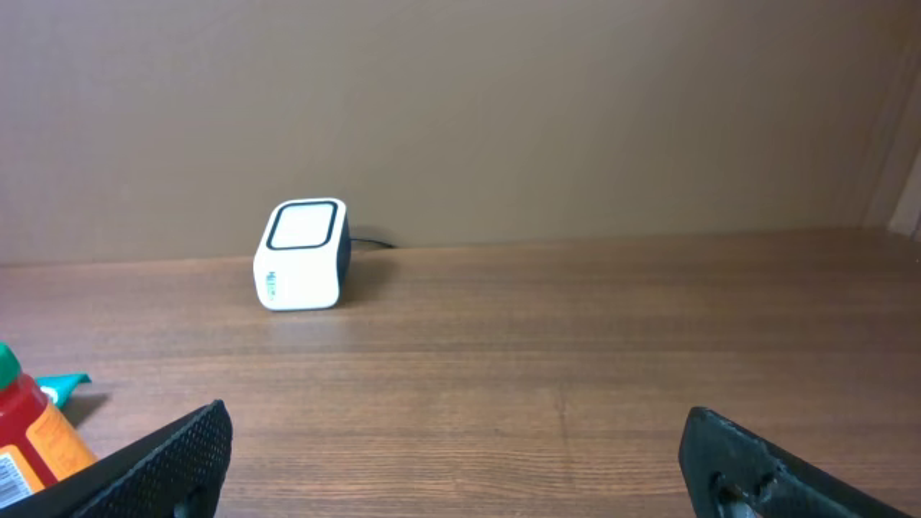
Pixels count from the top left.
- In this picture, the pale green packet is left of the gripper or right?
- left
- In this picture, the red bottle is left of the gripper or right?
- left
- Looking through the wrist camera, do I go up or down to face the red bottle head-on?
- down
